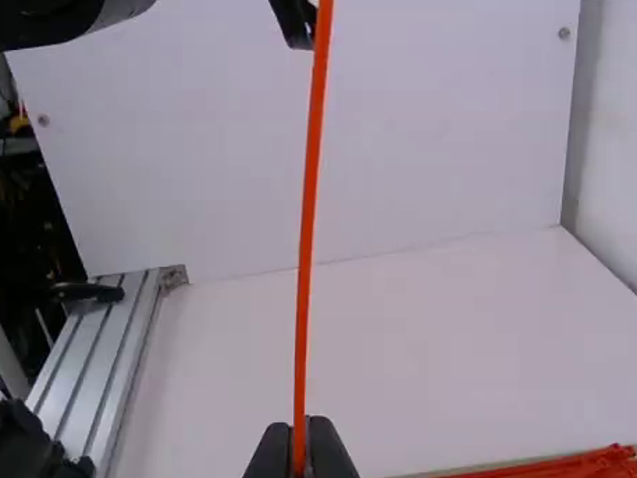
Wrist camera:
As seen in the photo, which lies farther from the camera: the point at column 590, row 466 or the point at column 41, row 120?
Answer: point at column 41, row 120
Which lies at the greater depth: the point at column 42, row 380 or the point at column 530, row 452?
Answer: point at column 42, row 380
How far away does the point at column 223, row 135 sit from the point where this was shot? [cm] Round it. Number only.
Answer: 78
